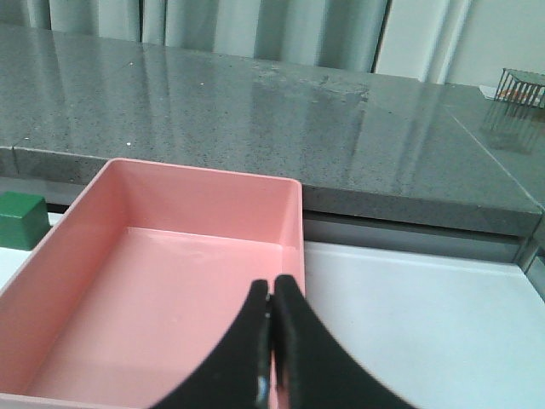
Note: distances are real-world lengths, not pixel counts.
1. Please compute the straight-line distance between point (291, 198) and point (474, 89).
33.2 inches
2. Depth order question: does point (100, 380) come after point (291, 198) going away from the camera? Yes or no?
no
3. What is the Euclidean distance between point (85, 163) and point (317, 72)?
27.2 inches
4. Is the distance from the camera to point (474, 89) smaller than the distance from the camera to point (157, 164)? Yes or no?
no
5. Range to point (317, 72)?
42.1 inches
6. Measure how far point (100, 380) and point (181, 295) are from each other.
4.8 inches
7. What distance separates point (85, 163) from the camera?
21.3 inches
